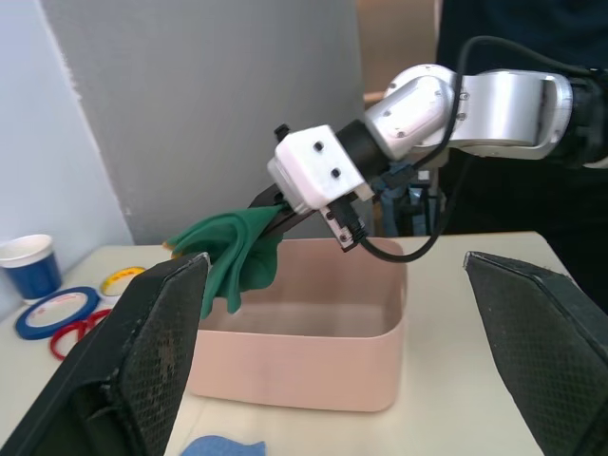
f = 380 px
the green sock located at (x=233, y=251)-the spot at pixel (x=155, y=287) closer to camera: The spot at pixel (x=155, y=287)
relative depth the spot at pixel (x=40, y=357) wrt the spot at pixel (x=522, y=338): 39.4 cm
farther item, the spot at pixel (x=379, y=312) vs the spot at pixel (x=103, y=328): The spot at pixel (x=379, y=312)
the spot at pixel (x=535, y=315) distance from lens: 7.2 cm
the spot at pixel (x=572, y=99) distance to camera: 25.3 cm
est. distance the green sock located at (x=233, y=251) to the spot at pixel (x=535, y=315): 21.0 cm
